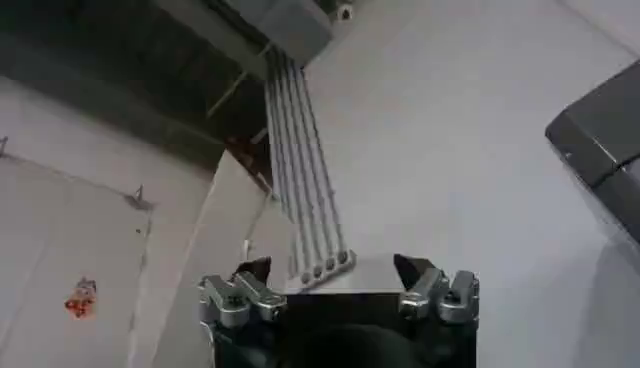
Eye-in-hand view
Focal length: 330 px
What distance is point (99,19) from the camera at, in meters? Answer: Around 3.30 m
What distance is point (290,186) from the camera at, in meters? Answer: Around 2.49 m
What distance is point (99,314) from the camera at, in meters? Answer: Around 2.15 m
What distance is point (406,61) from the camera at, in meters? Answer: Around 2.14 m
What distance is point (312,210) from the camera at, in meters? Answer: Around 2.20 m
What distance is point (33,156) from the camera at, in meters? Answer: Around 2.37 m
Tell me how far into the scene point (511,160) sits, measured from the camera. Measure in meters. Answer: Around 1.41 m
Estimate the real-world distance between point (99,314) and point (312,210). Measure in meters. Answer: Around 1.55 m
